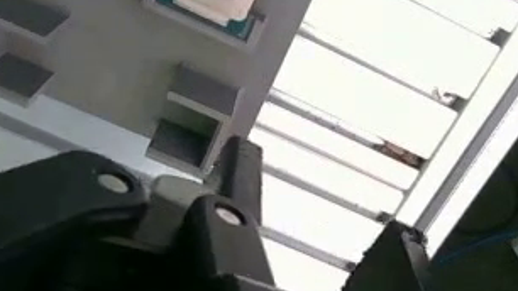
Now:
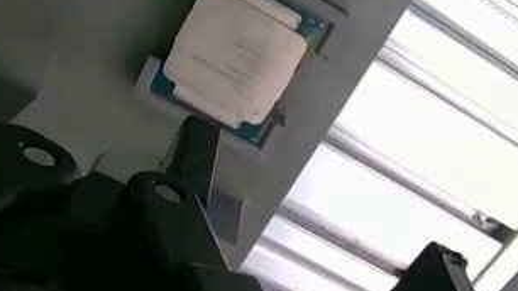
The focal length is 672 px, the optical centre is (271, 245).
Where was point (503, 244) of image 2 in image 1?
[458, 113]
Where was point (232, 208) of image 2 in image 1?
[228, 95]
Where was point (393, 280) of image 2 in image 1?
[369, 152]
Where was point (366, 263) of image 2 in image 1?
[348, 140]
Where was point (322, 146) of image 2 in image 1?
[296, 38]
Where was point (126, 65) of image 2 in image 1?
out of view
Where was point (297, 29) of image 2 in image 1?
out of view
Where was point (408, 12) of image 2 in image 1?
out of view
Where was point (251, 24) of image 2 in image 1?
out of view
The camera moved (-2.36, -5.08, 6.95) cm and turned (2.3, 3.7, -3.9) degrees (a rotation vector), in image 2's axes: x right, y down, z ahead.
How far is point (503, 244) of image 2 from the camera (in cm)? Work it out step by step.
Match in image 1: (458, 113)
Lens distortion: small
Without the rotation = (458, 113) rotated by (-2.3, -3.7, 3.9) degrees = (418, 154)
Disparity in y = 154 - 244 = -90 px
Pixels from centre = 154 - 245 = -91 px
Depth = (focal length * move down - pixels from centre * move ahead) / disparity = (672 * (-5.08) - (-91) * 6.95) / (-90) = (-3413.76 - (-632.45)) / (-90) = -2781.31 / (-90) = 30.9 cm
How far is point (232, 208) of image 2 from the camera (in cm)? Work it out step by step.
Match in image 1: (228, 95)
Lens distortion: small
Without the rotation = (228, 95) rotated by (-2.3, -3.7, 3.9) degrees = (194, 118)
Disparity in y = 118 - 208 = -90 px
Pixels from centre = 118 - 245 = -127 px
Depth = (focal length * move down - pixels from centre * move ahead) / disparity = (672 * (-5.08) - (-127) * 6.95) / (-90) = (-3413.76 - (-882.65)) / (-90) = -2531.11 / (-90) = 28.1 cm
